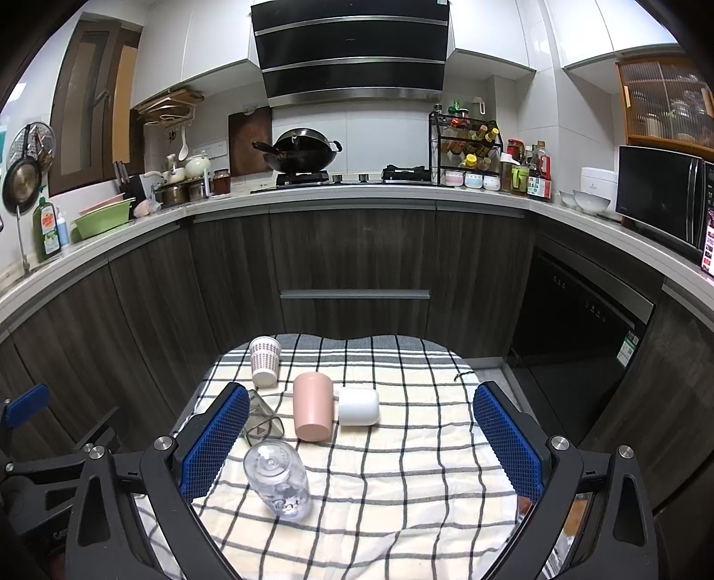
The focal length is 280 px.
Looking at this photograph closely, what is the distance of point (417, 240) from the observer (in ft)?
3.09

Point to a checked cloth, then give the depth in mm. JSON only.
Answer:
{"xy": [401, 481], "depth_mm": 343}

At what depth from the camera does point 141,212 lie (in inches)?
37.49

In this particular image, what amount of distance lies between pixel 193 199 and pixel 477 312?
1.57 metres

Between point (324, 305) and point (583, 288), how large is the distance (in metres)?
0.92

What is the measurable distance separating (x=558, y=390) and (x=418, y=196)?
0.80 metres

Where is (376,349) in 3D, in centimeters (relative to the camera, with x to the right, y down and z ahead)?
(3.7, 9.8, 63.9)

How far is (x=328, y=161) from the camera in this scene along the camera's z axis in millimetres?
1072

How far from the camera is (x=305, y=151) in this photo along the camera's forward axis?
0.96m

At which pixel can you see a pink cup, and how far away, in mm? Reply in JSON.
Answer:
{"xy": [313, 412], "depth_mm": 403}

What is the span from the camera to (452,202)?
86.9cm

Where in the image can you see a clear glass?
(278, 480)

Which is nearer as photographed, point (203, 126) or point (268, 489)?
point (268, 489)

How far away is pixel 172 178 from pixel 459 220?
4.915 feet

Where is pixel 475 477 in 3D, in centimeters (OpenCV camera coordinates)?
(17.4, 25.8, 33.2)

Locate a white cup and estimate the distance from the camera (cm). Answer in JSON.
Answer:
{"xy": [358, 406], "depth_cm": 41.8}

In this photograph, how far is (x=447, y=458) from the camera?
373 millimetres

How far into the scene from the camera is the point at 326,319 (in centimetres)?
110.7

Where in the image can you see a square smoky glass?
(264, 424)

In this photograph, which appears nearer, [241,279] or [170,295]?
[170,295]

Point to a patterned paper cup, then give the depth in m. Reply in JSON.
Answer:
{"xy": [264, 360], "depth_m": 0.523}

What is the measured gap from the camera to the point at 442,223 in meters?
0.91
